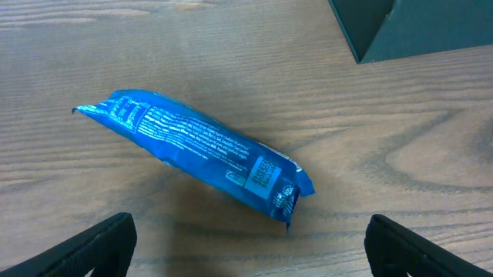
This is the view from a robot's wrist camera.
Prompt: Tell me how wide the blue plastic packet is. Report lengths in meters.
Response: approx. 0.043 m

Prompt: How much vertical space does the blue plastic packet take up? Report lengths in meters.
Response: approx. 0.043 m

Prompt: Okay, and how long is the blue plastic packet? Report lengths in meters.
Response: approx. 0.155 m

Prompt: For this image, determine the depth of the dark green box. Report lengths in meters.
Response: approx. 0.223 m

